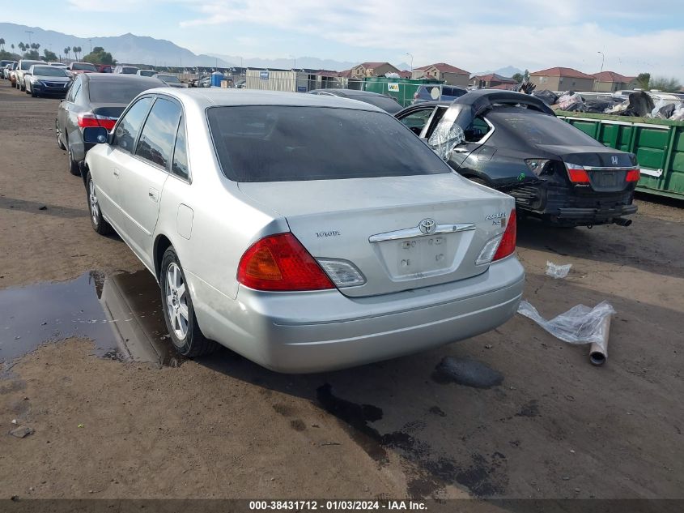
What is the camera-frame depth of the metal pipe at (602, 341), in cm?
396.7
